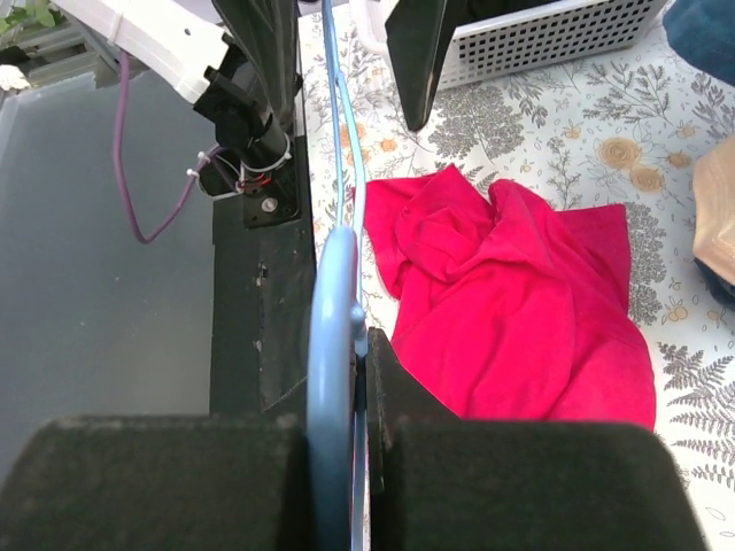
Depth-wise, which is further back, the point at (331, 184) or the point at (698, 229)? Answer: point at (331, 184)
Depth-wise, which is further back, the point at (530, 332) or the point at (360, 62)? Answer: point at (360, 62)
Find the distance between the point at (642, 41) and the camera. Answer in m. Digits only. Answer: 0.518
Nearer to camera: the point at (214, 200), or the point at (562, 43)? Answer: point at (562, 43)
